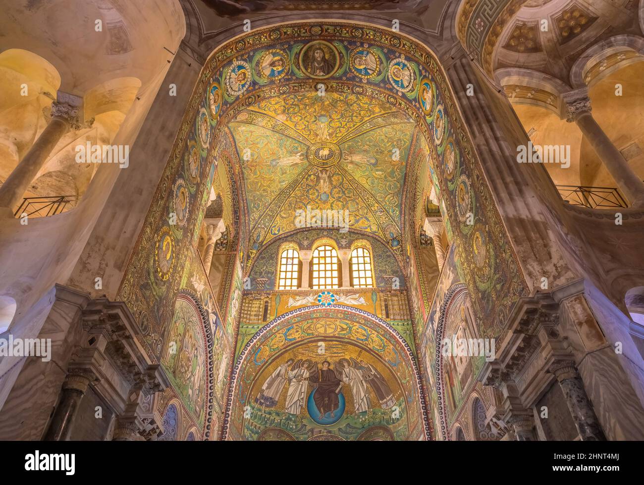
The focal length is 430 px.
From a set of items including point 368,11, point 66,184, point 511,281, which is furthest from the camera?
point 66,184

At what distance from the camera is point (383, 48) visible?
31.3 feet

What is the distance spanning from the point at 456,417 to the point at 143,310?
25.9ft

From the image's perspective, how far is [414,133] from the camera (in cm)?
1283

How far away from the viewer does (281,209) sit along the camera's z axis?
49.5 feet

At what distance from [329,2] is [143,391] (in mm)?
8813

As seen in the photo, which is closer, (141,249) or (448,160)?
(141,249)

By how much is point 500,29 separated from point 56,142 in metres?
9.43

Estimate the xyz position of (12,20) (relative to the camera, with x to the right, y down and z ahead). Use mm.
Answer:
(-6440, -4607, 8977)

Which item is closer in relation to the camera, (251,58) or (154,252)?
(154,252)

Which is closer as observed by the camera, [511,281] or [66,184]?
[511,281]

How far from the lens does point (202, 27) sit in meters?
8.81

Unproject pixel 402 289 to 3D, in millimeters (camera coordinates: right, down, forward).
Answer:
(2707, 1581, 14438)

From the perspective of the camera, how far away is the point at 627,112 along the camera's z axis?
36.4 feet

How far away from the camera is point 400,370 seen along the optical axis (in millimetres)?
13695

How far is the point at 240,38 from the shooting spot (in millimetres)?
9156

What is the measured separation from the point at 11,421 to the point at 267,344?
1030cm

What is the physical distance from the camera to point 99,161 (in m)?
11.1

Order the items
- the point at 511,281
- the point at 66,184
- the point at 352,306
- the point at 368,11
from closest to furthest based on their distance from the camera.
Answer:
1. the point at 511,281
2. the point at 368,11
3. the point at 66,184
4. the point at 352,306

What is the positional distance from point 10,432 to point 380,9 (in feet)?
32.0

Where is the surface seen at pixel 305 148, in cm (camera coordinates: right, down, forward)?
(-52, -298, 1362)

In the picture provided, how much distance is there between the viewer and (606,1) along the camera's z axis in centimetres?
910

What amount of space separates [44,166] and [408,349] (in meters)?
11.2
